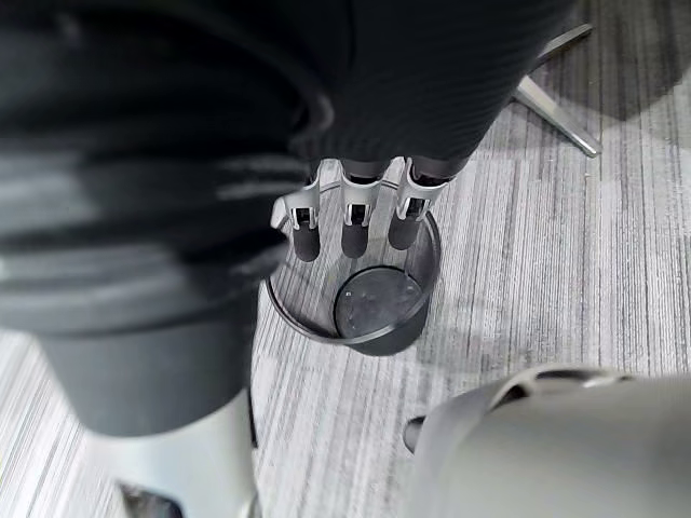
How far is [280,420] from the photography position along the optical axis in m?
0.57

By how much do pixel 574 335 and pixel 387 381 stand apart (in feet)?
0.98

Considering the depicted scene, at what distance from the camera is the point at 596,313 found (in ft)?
1.64

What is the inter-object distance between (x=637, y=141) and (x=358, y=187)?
2.334 feet

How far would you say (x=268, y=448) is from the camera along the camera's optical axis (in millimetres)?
557

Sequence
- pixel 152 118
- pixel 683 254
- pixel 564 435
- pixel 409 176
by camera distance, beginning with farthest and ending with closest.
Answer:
pixel 683 254 → pixel 409 176 → pixel 564 435 → pixel 152 118

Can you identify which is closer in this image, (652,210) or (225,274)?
(225,274)

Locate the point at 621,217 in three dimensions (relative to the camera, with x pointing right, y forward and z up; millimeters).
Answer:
(474, 532, 92)

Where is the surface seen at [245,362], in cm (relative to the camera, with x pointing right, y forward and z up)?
(-1.8, 6.3, -1.7)

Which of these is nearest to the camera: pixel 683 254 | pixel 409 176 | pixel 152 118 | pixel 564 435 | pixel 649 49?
pixel 152 118

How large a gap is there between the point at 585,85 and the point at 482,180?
283mm

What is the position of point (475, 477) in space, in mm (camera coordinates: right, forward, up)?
(53, 122, -77)

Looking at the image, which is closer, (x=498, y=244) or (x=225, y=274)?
(x=225, y=274)

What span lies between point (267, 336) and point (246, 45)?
2.045 feet

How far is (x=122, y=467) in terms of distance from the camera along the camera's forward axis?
5.6 cm

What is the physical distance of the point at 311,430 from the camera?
54.7 cm

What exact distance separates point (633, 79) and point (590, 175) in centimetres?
23.4

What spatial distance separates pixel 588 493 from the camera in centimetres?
6.2

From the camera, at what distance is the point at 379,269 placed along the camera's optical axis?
0.59 meters

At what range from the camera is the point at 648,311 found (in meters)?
0.48

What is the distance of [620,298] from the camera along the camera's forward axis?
49.6cm

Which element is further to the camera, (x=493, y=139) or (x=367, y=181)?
(x=493, y=139)

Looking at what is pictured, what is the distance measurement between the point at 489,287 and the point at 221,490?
0.57 meters
